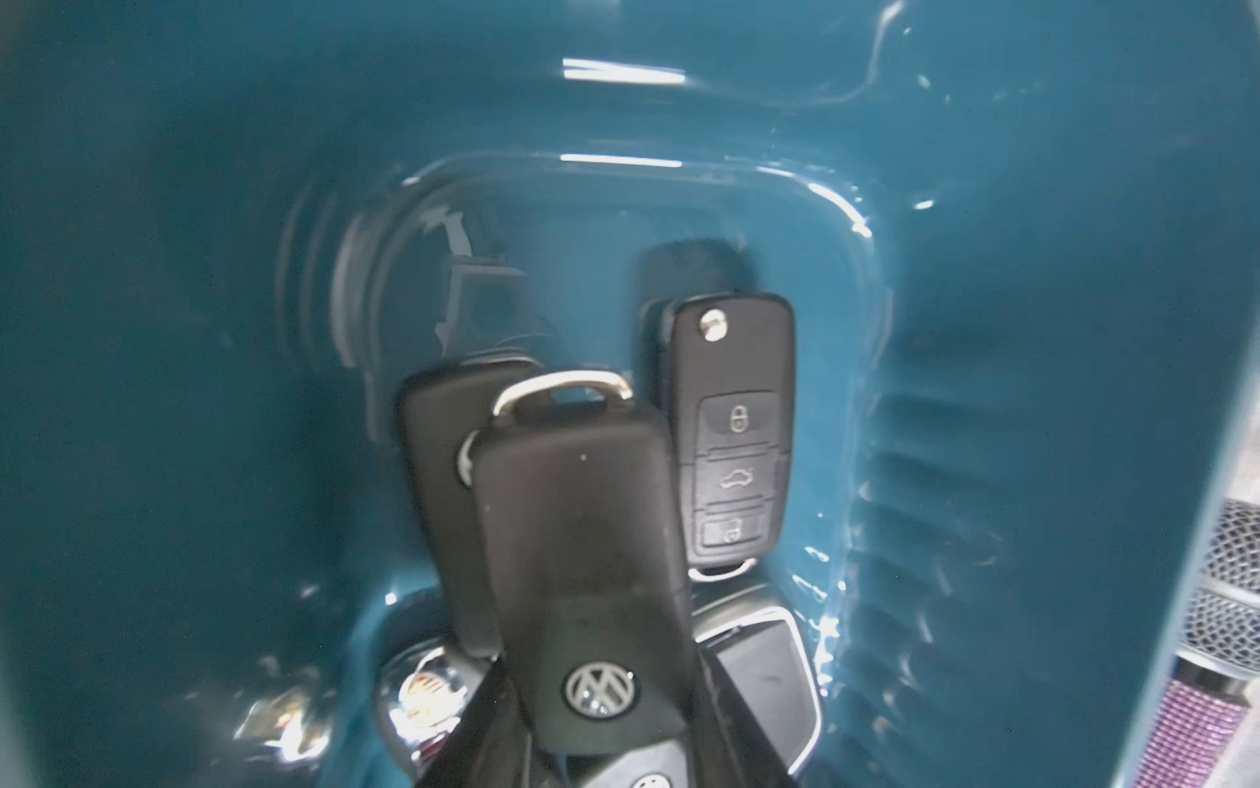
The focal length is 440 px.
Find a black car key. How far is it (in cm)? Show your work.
Position in the image: (728, 370)
Opposite edges: (727, 295), (727, 565)
Size in the image = 565 − 295 = 270 px
True size ≈ 6.1 cm
Depth = focal length × true size / size in the image = 440 × 6.1 / 270 = 9.9 cm
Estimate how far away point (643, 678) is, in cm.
7.8
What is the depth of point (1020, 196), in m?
0.080
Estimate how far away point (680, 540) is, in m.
0.080
